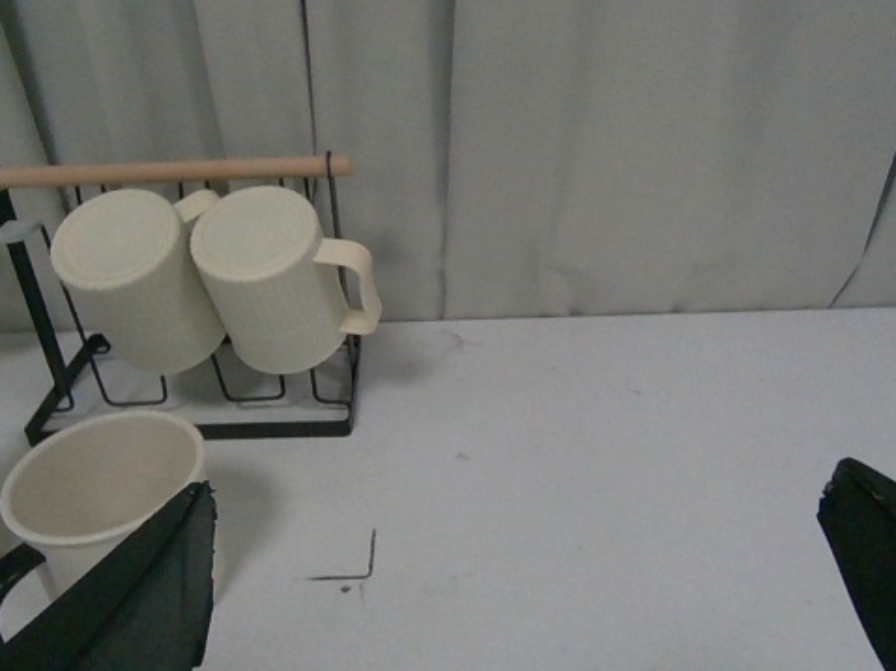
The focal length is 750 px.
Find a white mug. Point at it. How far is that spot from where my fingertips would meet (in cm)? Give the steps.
Where the fingertips would meet: pixel (488, 486), depth ≈ 10.0 cm
White mug: pixel (264, 255), depth ≈ 41.7 cm
Forward = object depth - fingertip depth = 41.7 - 10.0 = 31.7 cm
Right of the fingertips ≈ -10.0 cm
Down from the fingertips ≈ -5.9 cm
Total distance = sqrt(forward^2 + right^2 + down^2) = sqrt(31.7^2 + (-10.0)^2 + (-5.9)^2) = 33.8 cm
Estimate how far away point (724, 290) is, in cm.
62.7
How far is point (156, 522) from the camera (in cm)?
8.8
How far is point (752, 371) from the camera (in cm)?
56.9
